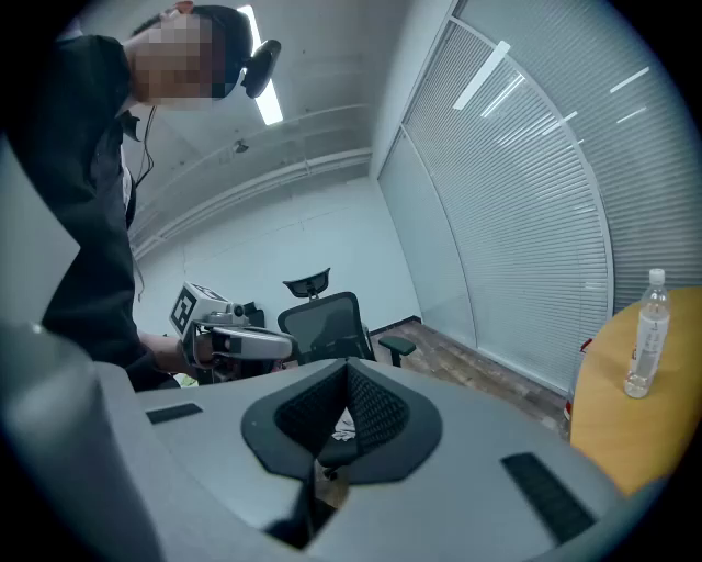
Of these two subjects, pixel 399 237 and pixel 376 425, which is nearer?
pixel 376 425

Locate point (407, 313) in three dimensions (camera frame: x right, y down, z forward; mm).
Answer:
(943, 569, 2653)

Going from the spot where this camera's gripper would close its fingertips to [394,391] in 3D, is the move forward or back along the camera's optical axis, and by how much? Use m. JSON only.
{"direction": "back", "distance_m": 0.043}

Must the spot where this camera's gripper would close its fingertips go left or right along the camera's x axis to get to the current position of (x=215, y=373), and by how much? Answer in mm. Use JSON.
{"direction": "left", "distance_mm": 176}

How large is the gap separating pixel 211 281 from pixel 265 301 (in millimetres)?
1193

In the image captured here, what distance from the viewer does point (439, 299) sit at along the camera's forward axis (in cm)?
186.3

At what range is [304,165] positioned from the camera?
2.136 meters

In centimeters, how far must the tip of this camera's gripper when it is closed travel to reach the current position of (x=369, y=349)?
99.9

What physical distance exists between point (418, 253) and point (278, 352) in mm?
2164

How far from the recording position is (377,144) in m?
1.999

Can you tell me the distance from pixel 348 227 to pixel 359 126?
174.0 cm

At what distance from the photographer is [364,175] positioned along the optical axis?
264.5 centimetres

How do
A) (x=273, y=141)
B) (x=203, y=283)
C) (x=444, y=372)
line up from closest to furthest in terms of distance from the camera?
(x=444, y=372) → (x=273, y=141) → (x=203, y=283)

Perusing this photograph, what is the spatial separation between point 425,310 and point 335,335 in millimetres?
1780

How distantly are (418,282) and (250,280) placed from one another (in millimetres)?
2689

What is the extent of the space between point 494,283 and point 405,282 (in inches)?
62.93

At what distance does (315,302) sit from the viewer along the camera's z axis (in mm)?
1082

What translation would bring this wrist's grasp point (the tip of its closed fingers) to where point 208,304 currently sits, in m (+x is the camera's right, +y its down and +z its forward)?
(-0.184, -0.019, 0.075)

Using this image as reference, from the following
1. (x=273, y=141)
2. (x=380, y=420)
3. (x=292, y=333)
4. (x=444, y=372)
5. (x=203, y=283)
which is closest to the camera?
(x=380, y=420)

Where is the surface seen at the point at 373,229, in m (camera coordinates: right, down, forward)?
(0.366, -0.806, 2.618)

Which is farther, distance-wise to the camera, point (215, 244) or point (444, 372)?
point (215, 244)

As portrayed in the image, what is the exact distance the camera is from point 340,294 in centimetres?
112.9

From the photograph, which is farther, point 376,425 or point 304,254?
point 304,254

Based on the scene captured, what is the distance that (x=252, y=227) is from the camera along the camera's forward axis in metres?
2.556

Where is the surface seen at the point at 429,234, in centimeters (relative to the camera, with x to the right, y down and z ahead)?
(86.2, -49.6, 168.8)

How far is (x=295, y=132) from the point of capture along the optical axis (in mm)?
1946

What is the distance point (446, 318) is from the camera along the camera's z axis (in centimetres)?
179.7
